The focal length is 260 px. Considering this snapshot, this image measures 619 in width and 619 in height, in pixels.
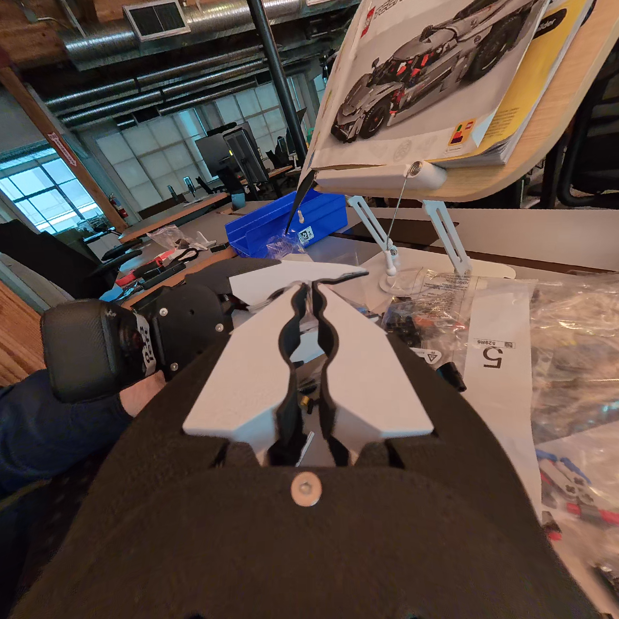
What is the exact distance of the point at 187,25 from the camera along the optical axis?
3.439 meters

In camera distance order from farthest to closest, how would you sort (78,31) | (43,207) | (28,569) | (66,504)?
1. (43,207)
2. (78,31)
3. (66,504)
4. (28,569)

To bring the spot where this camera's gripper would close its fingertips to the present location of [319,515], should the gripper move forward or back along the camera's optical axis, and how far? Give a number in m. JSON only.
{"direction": "back", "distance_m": 0.106}

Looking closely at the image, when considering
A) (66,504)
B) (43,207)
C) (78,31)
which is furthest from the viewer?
(43,207)

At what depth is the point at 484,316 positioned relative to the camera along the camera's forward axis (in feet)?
0.750

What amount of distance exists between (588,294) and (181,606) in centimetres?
32.8

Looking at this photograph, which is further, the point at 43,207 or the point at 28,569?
the point at 43,207

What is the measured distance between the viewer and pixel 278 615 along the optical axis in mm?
36

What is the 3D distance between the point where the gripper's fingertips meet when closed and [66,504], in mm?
330

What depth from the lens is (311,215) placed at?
629 millimetres

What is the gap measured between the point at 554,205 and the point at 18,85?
5.661m

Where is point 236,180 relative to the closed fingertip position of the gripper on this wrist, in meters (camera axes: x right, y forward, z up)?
(-1.218, 4.158, 2.123)

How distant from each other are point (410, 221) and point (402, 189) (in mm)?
393

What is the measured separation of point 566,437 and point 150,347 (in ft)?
0.912

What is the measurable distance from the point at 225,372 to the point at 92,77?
6.105 meters

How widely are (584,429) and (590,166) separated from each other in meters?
1.187

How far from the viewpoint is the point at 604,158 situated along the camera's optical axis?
2.764 ft

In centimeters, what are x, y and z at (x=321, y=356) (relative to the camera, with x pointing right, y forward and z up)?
(1.6, 32.7, -5.9)

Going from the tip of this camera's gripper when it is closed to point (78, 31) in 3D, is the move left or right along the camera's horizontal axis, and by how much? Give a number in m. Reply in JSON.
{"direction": "left", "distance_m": 2.776}

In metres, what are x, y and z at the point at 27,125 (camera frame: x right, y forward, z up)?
(-4.018, 3.697, 2.623)

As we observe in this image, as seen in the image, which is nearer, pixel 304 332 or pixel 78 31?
pixel 304 332

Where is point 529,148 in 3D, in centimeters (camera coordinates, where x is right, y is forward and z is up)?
(14.0, 16.4, 10.2)

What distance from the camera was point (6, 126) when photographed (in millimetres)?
3604

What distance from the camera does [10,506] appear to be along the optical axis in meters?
0.271

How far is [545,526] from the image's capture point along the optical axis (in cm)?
14.3

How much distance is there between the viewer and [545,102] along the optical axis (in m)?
0.161

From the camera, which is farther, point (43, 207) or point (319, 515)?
point (43, 207)
